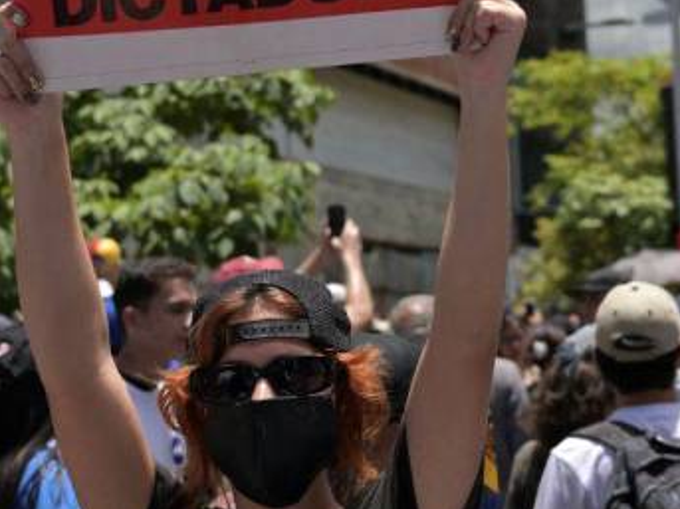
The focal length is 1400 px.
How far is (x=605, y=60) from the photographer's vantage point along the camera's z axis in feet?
102

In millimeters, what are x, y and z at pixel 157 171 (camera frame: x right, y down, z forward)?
(-1918, -874, 14585)

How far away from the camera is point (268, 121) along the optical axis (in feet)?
52.4

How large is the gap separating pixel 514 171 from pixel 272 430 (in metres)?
33.9

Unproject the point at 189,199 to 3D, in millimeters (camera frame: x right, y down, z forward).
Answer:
(-1502, -553, 13855)

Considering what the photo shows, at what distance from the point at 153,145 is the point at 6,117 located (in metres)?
12.4

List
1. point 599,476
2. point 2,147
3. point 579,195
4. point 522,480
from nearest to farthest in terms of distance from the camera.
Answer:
point 599,476 < point 522,480 < point 2,147 < point 579,195

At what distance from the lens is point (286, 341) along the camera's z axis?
233 centimetres

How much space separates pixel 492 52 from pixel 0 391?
1.92m

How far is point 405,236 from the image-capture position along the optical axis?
30054 millimetres

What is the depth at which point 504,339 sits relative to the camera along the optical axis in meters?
9.19

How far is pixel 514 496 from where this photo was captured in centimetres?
465

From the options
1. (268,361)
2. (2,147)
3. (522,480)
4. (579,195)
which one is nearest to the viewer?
(268,361)

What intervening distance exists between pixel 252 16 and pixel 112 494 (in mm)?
859

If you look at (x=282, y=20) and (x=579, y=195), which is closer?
(x=282, y=20)

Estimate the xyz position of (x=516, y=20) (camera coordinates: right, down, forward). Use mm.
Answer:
(292, -387, 2300)

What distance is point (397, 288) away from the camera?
29385 millimetres

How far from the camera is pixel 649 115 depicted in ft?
97.5

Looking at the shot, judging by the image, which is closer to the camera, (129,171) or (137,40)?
(137,40)

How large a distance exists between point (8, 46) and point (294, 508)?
0.93 meters

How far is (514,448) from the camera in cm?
674

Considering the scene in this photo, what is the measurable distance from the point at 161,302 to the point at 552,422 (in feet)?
4.52
